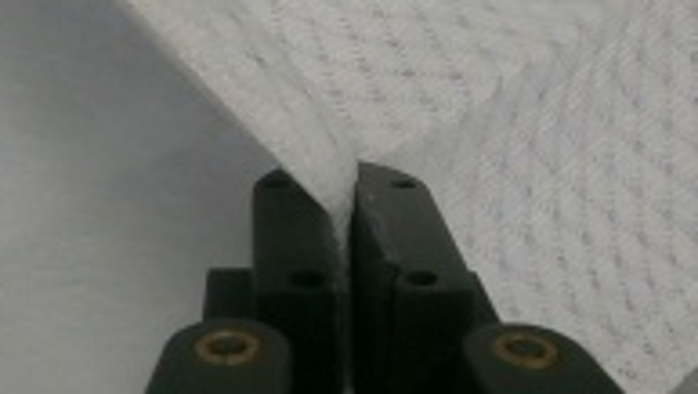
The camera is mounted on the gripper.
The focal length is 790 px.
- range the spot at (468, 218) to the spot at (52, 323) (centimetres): 6.3
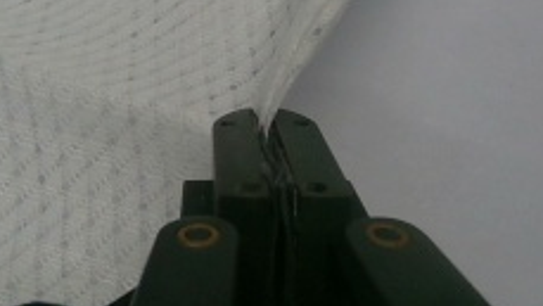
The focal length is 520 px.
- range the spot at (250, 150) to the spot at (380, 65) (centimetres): 7.4
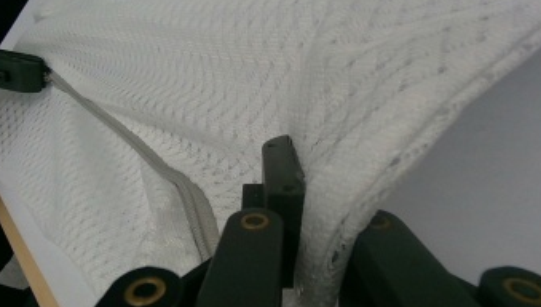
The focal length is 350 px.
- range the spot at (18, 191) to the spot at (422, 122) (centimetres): 28.3
